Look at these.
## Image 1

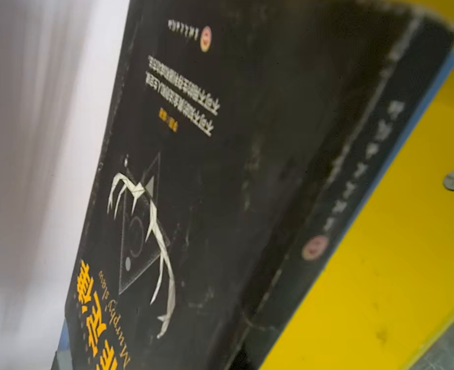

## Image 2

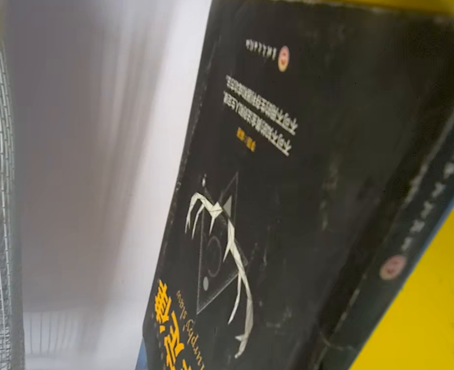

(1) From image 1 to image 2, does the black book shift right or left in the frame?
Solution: right
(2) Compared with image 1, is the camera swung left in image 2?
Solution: yes
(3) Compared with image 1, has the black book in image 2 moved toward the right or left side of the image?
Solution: right
